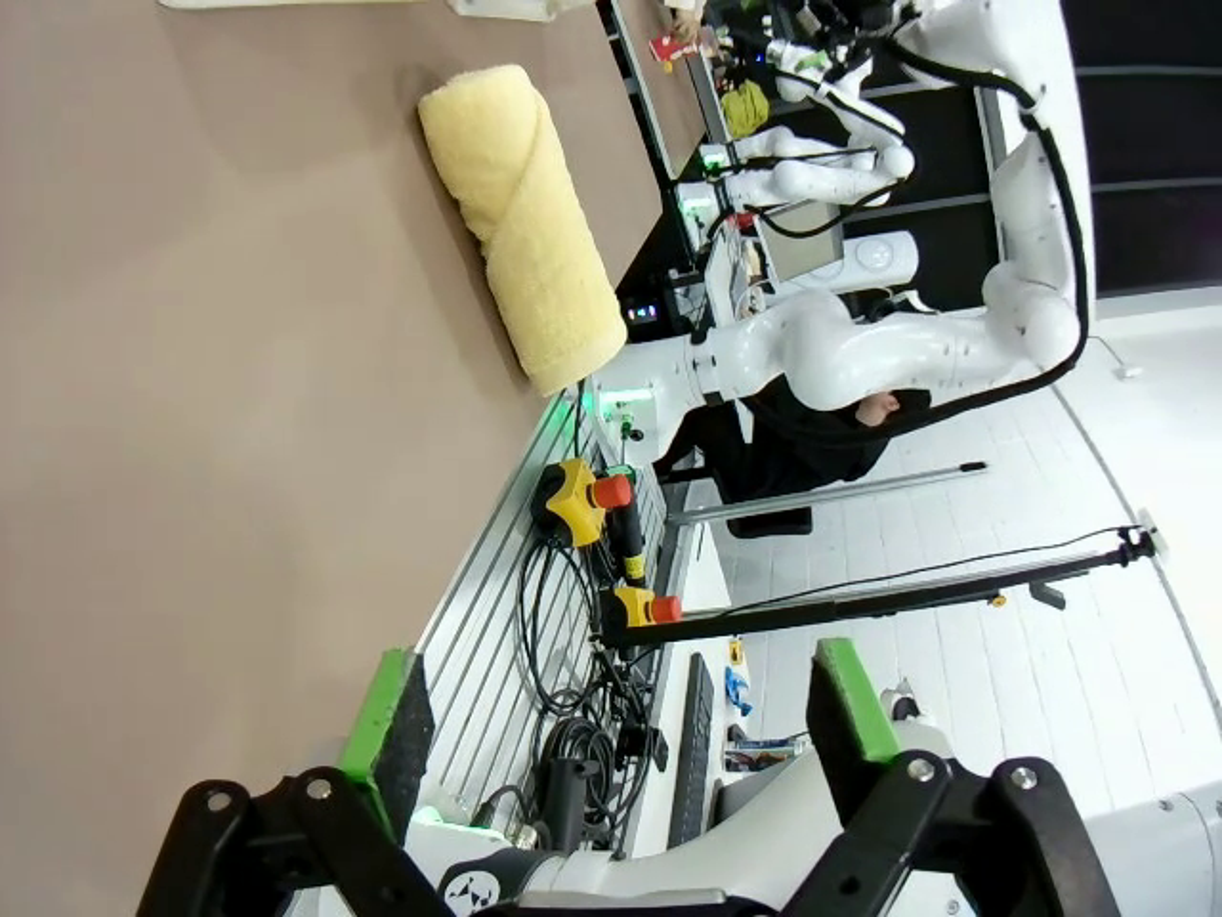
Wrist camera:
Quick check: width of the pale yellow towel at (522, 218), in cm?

It measures about 7.1 cm.

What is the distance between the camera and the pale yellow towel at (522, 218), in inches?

About 16.1 in from the camera.

